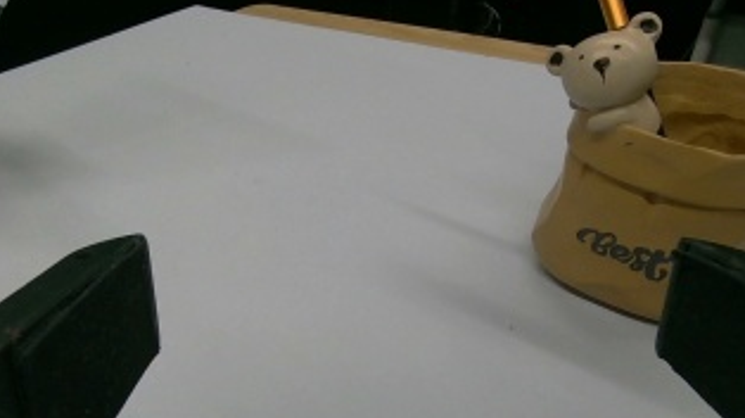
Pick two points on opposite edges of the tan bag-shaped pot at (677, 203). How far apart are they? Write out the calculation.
True size ≈ 9.8 cm
Edges: (556, 279), (701, 65)
Apparent size = √((701 − 556)² + (279 − 65)²) = 258 px
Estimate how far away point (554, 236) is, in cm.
20.6
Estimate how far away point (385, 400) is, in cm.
18.3
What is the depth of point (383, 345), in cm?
20.2
